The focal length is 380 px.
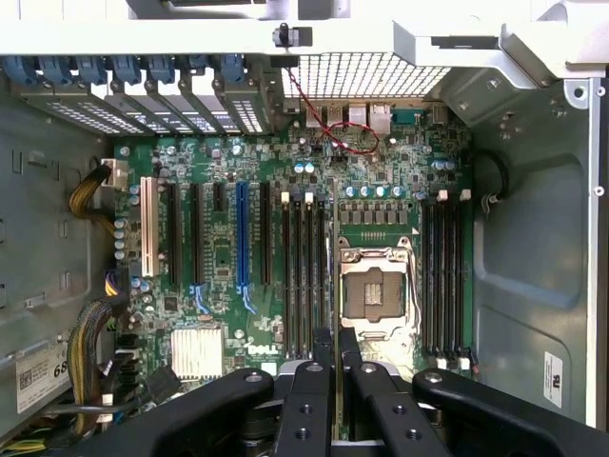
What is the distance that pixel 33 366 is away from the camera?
24.3 cm

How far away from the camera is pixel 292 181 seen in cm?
33.4

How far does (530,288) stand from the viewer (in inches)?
9.99

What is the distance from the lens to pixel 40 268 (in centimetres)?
24.9

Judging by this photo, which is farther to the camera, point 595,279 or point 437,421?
point 595,279

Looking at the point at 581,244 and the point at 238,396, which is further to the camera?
the point at 581,244

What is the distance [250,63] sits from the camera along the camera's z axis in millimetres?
223

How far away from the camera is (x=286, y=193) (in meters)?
0.316

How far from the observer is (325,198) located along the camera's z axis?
1.042 ft

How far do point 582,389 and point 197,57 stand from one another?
27.8 centimetres

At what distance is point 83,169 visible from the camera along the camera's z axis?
0.301 meters

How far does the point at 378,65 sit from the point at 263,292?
20.8 cm

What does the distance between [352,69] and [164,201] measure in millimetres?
200

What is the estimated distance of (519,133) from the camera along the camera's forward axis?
0.261 m

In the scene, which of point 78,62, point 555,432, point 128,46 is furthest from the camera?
point 78,62

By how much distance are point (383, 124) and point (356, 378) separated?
24.0 cm

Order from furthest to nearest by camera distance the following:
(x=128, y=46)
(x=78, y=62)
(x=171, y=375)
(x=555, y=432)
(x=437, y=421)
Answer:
(x=171, y=375)
(x=78, y=62)
(x=128, y=46)
(x=437, y=421)
(x=555, y=432)

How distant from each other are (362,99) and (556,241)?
0.557 ft

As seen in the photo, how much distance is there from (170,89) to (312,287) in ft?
0.636

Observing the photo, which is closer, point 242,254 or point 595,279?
point 595,279

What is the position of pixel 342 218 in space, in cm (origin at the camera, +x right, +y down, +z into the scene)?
(3.4, -1.3, 33.1)

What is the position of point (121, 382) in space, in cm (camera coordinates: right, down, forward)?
(-16.1, 13.1, 32.6)

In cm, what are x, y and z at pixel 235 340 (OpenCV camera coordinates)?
(-6.2, 9.7, 33.7)
